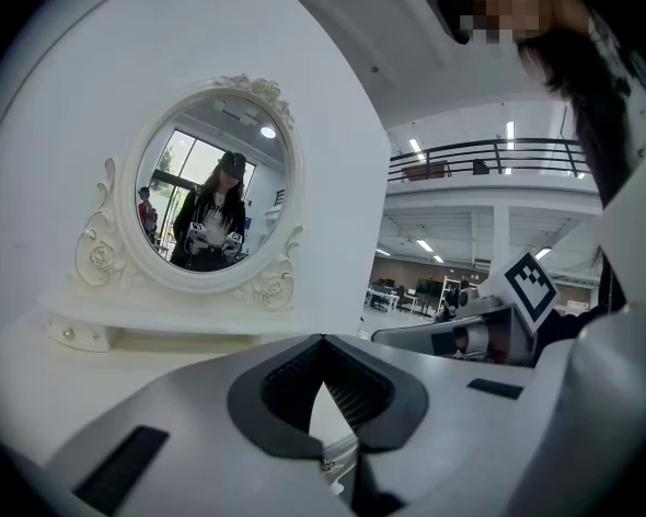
The point at (430, 331) lies at roughly 0.12 m from the camera.
The estimated depth of the point at (319, 286) from the camera is 0.62 m.
In camera coordinates, the point at (277, 217) has a depth of 0.49 m.
distance from the point at (430, 331) to the point at (350, 213) is roughly 0.61 m
distance from the point at (222, 256) to the point at (343, 302) is roughly 0.51 m
